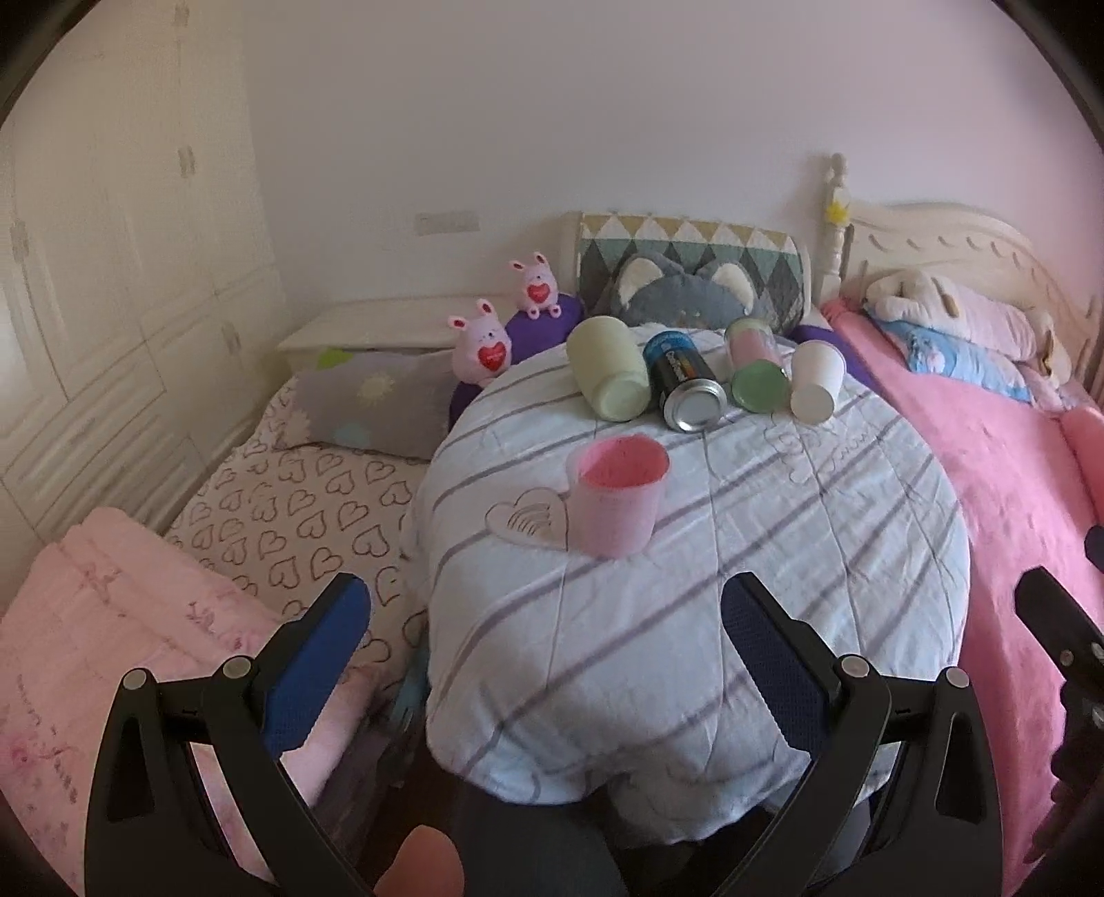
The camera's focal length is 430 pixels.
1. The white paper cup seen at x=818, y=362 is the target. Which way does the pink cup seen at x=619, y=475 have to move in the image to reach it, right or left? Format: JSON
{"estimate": "right"}
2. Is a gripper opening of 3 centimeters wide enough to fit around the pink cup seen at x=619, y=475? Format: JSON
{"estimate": false}
